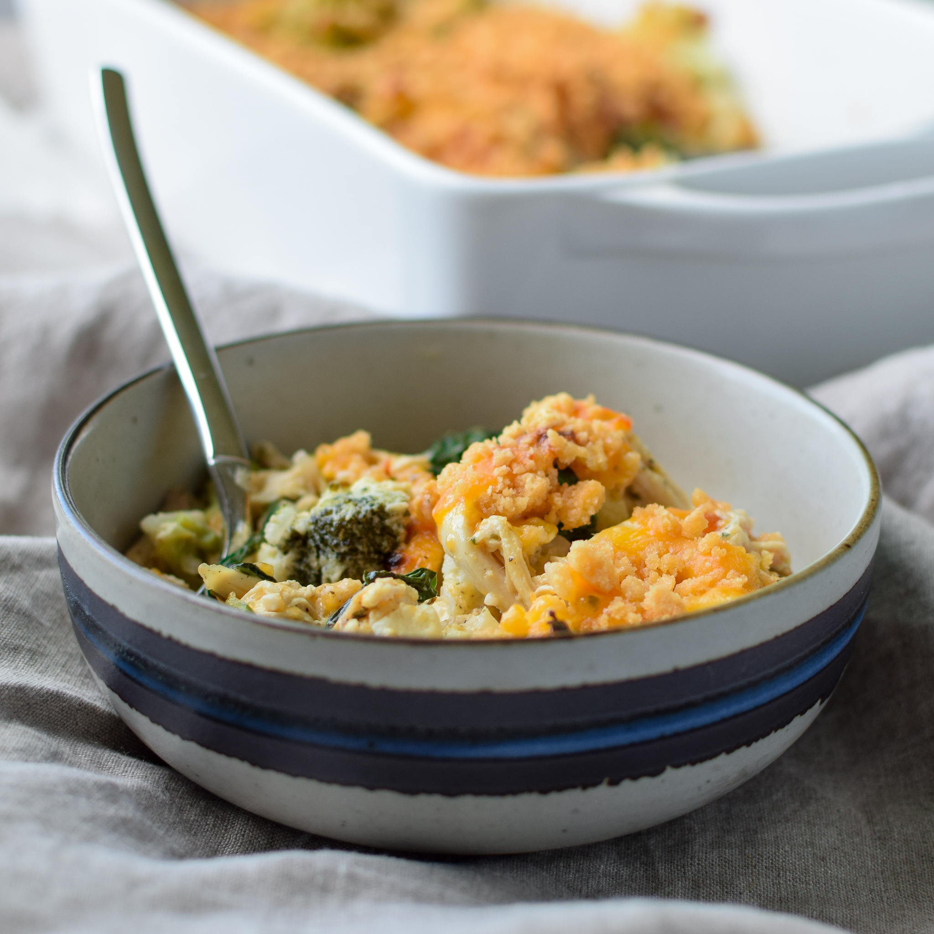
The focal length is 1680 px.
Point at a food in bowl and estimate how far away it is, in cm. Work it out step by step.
Pixel: (473, 533)
Opposite edges: (127, 552), (776, 533)
Size in pixels = sqrt((776 - 127)^2 + (552 - 533)^2) = 649 px
Physical size: about 12.8 cm
Distance = focal length * physical size / size in pixels = 1680 * 12.8 / 649 = 33.1 cm
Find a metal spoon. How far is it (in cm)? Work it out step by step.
Pixel: (173, 307)
Opposite edges: (94, 72), (247, 531)
Size in pixels = sqrt((247 - 94)^2 + (531 - 72)^2) = 484 px
Physical size: about 11.0 cm
Distance = focal length * physical size / size in pixels = 1680 * 11.0 / 484 = 38.2 cm
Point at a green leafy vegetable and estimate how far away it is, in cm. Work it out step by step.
Pixel: (411, 578)
Opposite edges: (328, 616), (437, 575)
Size in pixels = sqrt((437 - 328)^2 + (616 - 575)^2) = 116 px
Physical size: about 2.3 cm
Distance = focal length * physical size / size in pixels = 1680 * 2.3 / 116 = 33.3 cm
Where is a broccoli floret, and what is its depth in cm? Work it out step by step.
Pixel: (348, 532)
Opposite edges: (292, 570), (407, 493)
Size in pixels = sqrt((407 - 292)^2 + (570 - 493)^2) = 138 px
Physical size: about 2.8 cm
Distance = focal length * physical size / size in pixels = 1680 * 2.8 / 138 = 34.1 cm
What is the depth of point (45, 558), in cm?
37.6
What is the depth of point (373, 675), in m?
0.276
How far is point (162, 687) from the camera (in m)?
0.295
